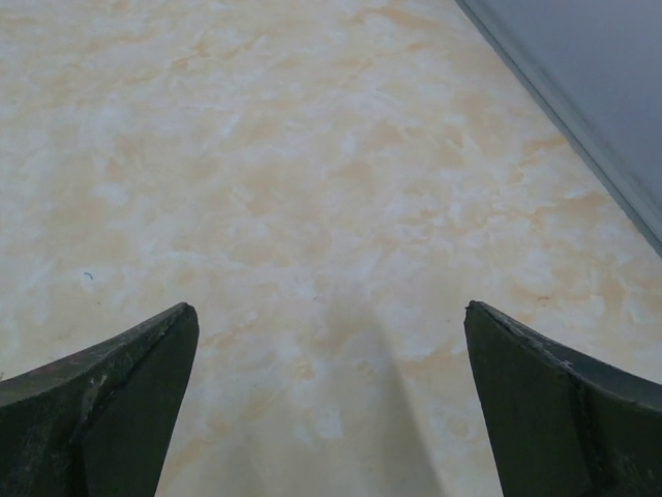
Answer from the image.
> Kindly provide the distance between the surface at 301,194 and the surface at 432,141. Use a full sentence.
Taking depth into account, the surface at 301,194 and the surface at 432,141 are 98 mm apart.
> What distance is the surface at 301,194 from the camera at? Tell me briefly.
The depth of the surface at 301,194 is 275 mm.
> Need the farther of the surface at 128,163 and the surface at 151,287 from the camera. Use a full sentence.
Of the surface at 128,163 and the surface at 151,287, the one sitting further away is the surface at 128,163.
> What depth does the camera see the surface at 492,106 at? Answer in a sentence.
The distance between the camera and the surface at 492,106 comes out to 317 mm.
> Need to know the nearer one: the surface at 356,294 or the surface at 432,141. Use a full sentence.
Of the surface at 356,294 and the surface at 432,141, the lower depth value goes to the surface at 356,294.
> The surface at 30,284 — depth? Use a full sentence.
The surface at 30,284 has a depth from the camera of 243 mm.
